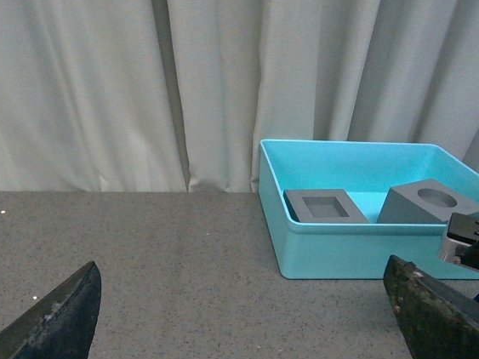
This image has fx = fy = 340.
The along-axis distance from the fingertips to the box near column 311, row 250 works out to 25.8 centimeters.
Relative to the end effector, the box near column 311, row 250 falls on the right.
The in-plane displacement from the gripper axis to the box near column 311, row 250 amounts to 12.1 centimeters to the right and 19.0 centimeters down.
